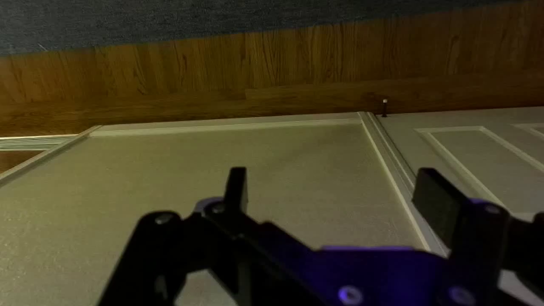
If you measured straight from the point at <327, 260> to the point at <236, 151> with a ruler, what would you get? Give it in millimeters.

1074mm.

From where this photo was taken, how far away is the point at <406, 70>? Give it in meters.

1.305m.

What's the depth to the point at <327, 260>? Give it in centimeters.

7.9cm.

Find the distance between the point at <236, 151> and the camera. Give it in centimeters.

114.2cm.

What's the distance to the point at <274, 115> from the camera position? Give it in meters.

1.445m.

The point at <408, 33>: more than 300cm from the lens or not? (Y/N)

N.

